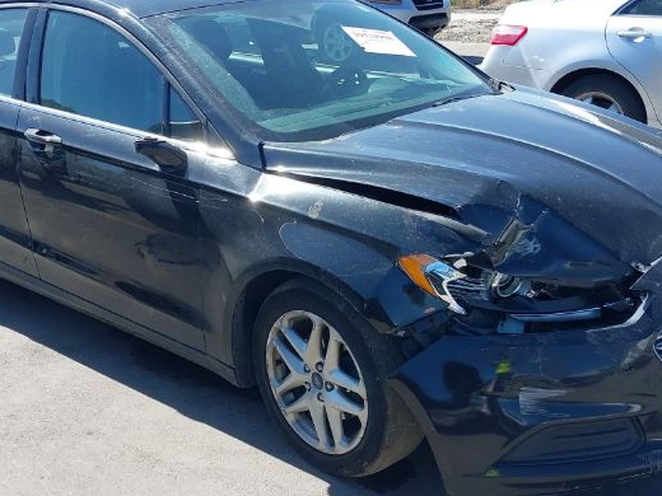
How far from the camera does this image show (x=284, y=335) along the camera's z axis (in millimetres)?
3488

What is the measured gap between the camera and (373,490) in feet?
11.4

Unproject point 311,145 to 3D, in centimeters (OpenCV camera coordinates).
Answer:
(-8, -39, 361)

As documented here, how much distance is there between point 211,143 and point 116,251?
0.73 m

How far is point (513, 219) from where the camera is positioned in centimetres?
316

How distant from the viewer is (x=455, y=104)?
4226 millimetres

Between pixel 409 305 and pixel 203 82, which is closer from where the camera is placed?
pixel 409 305

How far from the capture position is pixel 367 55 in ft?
14.6

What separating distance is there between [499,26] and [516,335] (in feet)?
17.1

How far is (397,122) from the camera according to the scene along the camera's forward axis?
3.92m

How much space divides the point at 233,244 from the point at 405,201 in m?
0.71

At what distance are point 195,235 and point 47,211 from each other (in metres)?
1.04

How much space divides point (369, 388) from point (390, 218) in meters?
0.58

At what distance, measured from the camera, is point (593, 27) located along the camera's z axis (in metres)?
7.18

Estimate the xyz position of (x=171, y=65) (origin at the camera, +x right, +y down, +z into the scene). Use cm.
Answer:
(-65, -74, 387)

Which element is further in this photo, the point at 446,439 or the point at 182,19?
the point at 182,19

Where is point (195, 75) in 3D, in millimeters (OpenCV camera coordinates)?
(-546, -694, 3832)

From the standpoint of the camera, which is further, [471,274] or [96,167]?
[96,167]

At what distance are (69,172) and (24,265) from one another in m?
0.76

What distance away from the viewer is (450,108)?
163 inches

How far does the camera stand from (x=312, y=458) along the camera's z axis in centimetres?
355
